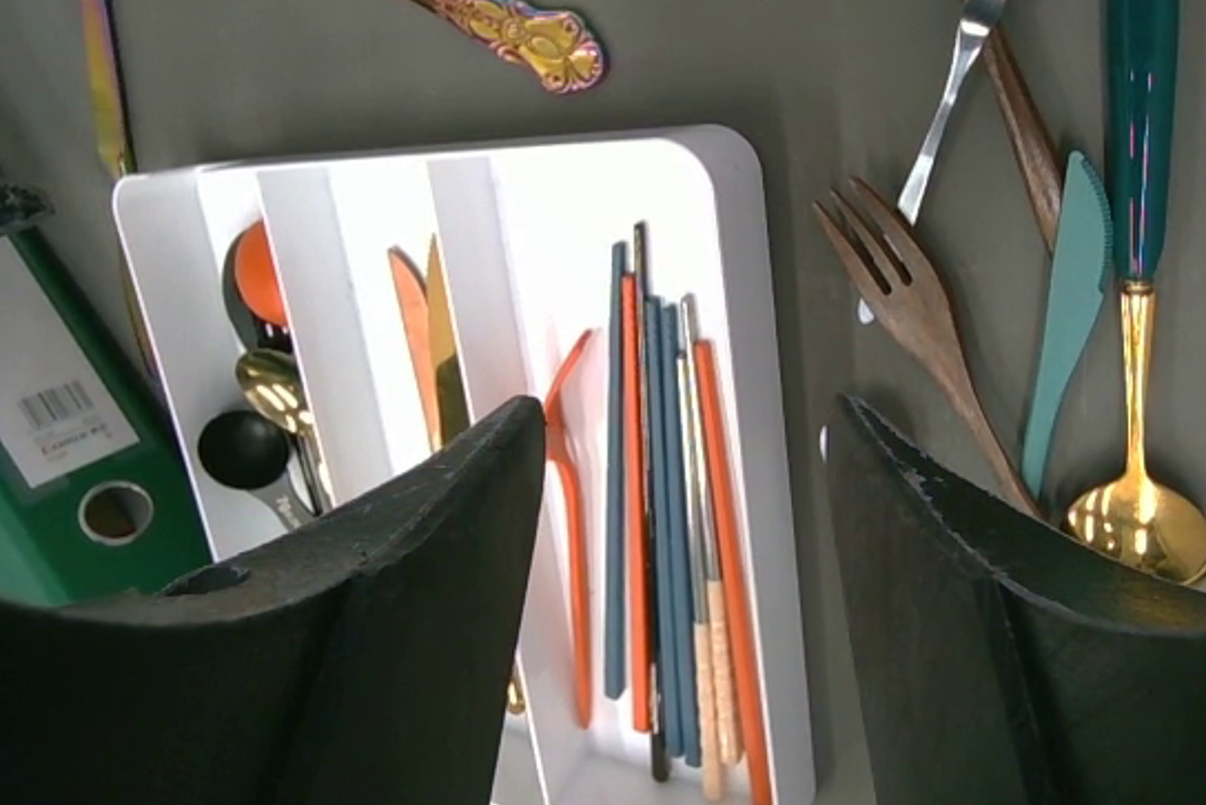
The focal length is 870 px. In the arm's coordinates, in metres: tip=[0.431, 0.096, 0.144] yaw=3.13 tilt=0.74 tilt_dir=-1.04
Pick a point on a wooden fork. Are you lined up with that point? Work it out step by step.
Wooden fork: at (894, 276)
Spot straight below the gripper: (858, 270)
Gap right in the picture ≈ 0.011 m
Gap up in the picture ≈ -0.001 m
Picture right, in the arm's axes = (cos(yaw), sin(yaw)) = (cos(3.13), sin(3.13)) = (-1.000, 0.012)
Picture up, in the arm's axes = (-sin(yaw), cos(yaw)) = (-0.012, -1.000)
Move = gap right × picture right + gap up × picture up = 0.011 × (-1.000, 0.012) + (-0.001) × (-0.012, -1.000) = (-0.011, 0.001) m
Goal = tip + move = (0.431, 0.096) + (-0.011, 0.001) = (0.420, 0.097) m
Distance to move = √((-0.011)² + 0.001²) = 0.011 m
Lined up (within 0.02 m)? 0.011 < 0.02, so yes
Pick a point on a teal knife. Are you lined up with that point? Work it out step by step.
Teal knife: at (1082, 265)
Spot straight below the gripper: (858, 270)
Gap right in the picture ≈ 0.060 m
Gap up in the picture ≈ 0.008 m
Picture right, in the arm's axes = (cos(yaw), sin(yaw)) = (cos(3.13), sin(3.13)) = (-1.000, 0.012)
Picture up, in the arm's axes = (-sin(yaw), cos(yaw)) = (-0.012, -1.000)
Move = gap right × picture right + gap up × picture up = 0.060 × (-1.000, 0.012) + 0.008 × (-0.012, -1.000) = (-0.060, -0.007) m
Goal = tip + move = (0.431, 0.096) + (-0.060, -0.007) = (0.371, 0.089) m
Distance to move = √((-0.060)² + (-0.007)²) = 0.060 m
Lined up (within 0.02 m)? 0.060 ≥ 0.02, so no
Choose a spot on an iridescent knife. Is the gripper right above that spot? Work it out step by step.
Iridescent knife: at (544, 41)
Spot straight below the gripper: (858, 270)
Gap right in the picture ≈ -0.108 m
Gap up in the picture ≈ 0.064 m
Picture right, in the arm's axes = (cos(yaw), sin(yaw)) = (cos(3.13), sin(3.13)) = (-1.000, 0.012)
Picture up, in the arm's axes = (-sin(yaw), cos(yaw)) = (-0.012, -1.000)
Move = gap right × picture right + gap up × picture up = -0.108 × (-1.000, 0.012) + 0.064 × (-0.012, -1.000) = (0.107, -0.065) m
Goal = tip + move = (0.431, 0.096) + (0.107, -0.065) = (0.538, 0.031) m
Distance to move = √(0.107² + (-0.065)²) = 0.125 m
Lined up (within 0.02 m)? 0.125 ≥ 0.02, so no
